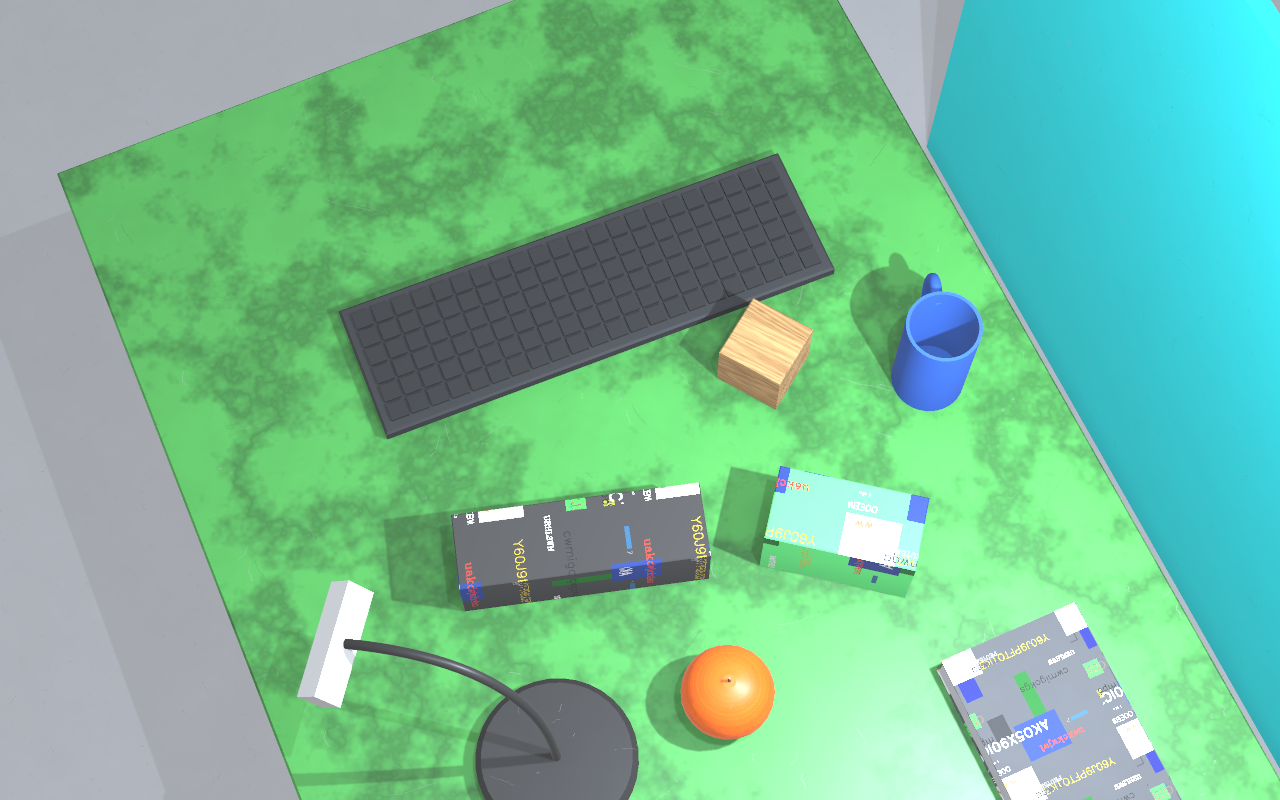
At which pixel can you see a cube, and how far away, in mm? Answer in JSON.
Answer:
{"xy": [764, 353], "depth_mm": 1816}

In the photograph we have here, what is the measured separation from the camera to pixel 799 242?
190.5cm

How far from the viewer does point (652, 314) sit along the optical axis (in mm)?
1877

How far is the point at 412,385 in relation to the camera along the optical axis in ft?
6.074

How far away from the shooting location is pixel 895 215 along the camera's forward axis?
1934 mm

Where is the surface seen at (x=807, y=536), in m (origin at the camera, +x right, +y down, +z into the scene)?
(0.140, 0.114, 1.734)

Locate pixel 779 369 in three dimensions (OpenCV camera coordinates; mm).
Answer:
(121, -27, 1810)

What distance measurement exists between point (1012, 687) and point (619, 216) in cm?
55.7

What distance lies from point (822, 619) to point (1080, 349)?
88.2 centimetres

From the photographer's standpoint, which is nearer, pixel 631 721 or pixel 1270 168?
pixel 631 721

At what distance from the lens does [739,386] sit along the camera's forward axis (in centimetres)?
186.0

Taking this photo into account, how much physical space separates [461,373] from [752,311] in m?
0.265

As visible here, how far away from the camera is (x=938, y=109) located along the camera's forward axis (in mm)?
2682

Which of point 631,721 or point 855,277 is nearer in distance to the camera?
point 631,721

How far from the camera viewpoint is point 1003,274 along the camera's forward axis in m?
2.695

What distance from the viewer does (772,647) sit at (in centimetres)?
177.8

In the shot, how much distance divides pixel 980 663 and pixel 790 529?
0.195m

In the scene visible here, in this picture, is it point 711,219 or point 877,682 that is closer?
point 877,682
